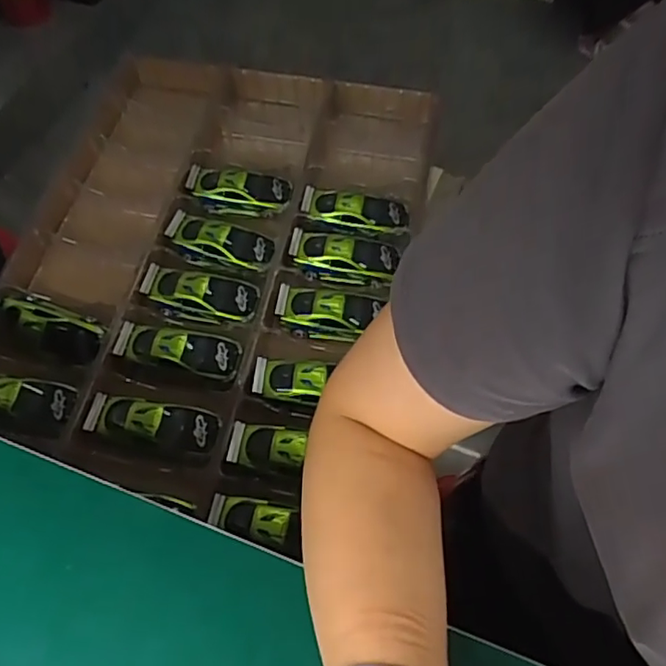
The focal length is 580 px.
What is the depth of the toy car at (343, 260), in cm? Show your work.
Endpoints: (287, 250), (397, 268)
Physical size ≈ 13.0 cm
Apparent size = √((397 − 287)² + (268 − 250)²) = 111 px
Distance from the camera = focal length × physical size / apparent size = 580 × 13.0 / 111 = 67.9 cm
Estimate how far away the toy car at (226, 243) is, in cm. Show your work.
Endpoints: (164, 230), (270, 260)
Physical size ≈ 13.2 cm
Apparent size = √((270 − 164)² + (260 − 230)²) = 110 px
Distance from the camera = focal length × physical size / apparent size = 580 × 13.2 / 110 = 69.6 cm
